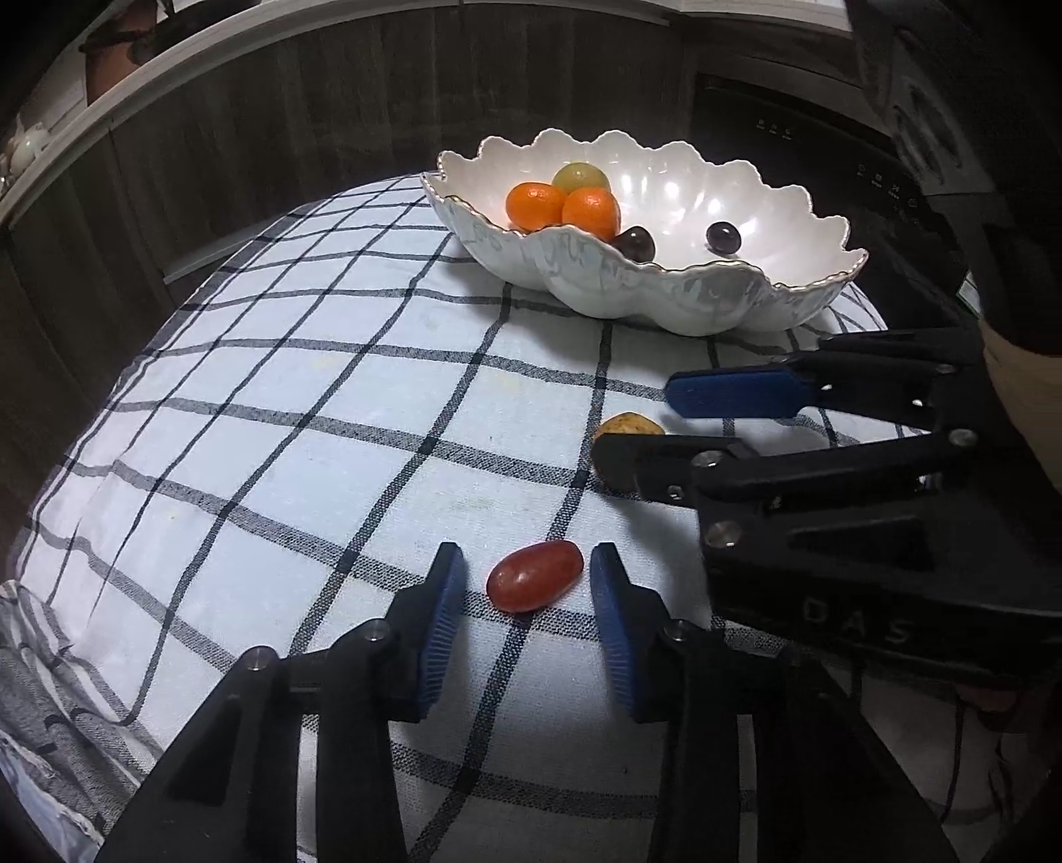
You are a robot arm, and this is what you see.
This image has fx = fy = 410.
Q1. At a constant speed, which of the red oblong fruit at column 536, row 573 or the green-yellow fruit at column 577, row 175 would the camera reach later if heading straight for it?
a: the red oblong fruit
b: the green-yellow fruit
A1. b: the green-yellow fruit

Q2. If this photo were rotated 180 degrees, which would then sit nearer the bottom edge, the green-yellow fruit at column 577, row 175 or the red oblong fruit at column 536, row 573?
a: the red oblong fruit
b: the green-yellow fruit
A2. b: the green-yellow fruit

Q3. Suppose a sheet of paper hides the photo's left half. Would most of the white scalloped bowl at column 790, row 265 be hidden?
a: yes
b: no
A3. b: no

